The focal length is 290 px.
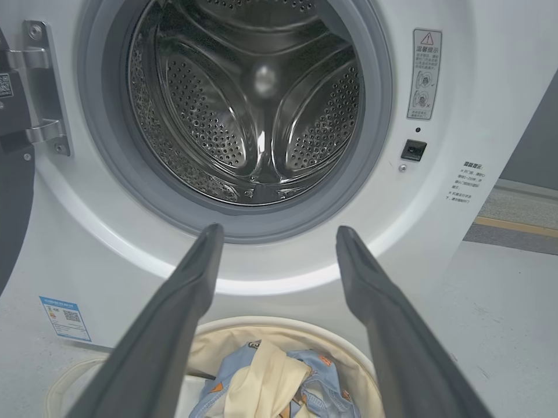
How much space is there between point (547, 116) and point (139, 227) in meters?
1.529

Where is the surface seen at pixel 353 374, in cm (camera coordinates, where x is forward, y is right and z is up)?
(39.2, 10.2, -23.0)

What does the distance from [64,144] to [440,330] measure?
832 mm

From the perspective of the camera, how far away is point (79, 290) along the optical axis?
0.447 meters

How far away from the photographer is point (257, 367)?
0.322 metres

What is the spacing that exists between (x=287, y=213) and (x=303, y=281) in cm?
10.5

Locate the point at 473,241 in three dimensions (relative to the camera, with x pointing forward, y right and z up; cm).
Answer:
(106.5, 75.2, -12.6)

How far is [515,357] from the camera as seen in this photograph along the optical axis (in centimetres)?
65.1

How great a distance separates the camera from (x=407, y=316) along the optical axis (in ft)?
0.216

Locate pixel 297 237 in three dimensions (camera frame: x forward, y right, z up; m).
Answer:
(0.382, 0.025, -0.039)

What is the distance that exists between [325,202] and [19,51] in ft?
1.112

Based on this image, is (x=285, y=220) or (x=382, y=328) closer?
(x=382, y=328)

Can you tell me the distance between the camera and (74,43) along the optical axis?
0.263 meters

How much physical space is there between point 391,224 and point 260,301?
21.5 cm

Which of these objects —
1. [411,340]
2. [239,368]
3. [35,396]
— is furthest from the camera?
[35,396]

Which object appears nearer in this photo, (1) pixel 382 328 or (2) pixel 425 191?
(1) pixel 382 328

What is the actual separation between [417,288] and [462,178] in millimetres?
168

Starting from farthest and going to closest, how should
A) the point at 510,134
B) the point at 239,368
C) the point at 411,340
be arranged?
the point at 239,368 > the point at 510,134 > the point at 411,340

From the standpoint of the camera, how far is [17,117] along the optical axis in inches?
10.49

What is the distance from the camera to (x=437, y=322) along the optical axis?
0.711 metres

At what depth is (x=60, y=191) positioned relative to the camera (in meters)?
0.354

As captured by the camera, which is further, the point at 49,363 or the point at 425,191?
the point at 49,363

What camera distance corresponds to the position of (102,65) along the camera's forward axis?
0.922 ft
